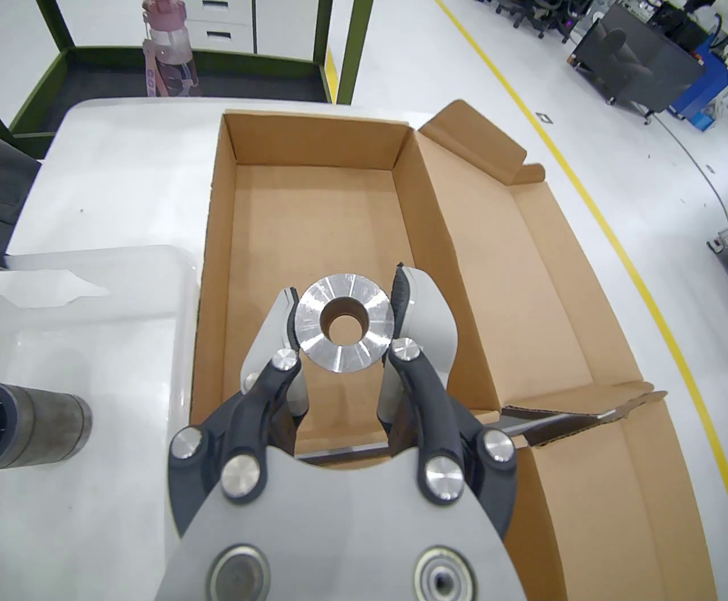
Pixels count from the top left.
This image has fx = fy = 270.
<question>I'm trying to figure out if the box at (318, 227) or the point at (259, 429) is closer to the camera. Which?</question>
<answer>The point at (259, 429) is closer.</answer>
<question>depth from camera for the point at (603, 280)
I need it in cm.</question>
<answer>Roughly 120.9 cm.</answer>
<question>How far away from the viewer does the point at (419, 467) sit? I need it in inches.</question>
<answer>The depth is 2.3 in.</answer>
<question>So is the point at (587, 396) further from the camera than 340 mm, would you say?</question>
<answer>no</answer>
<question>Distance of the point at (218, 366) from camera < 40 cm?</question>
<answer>yes</answer>
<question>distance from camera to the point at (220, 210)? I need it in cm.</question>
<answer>It's about 25.6 cm away.</answer>
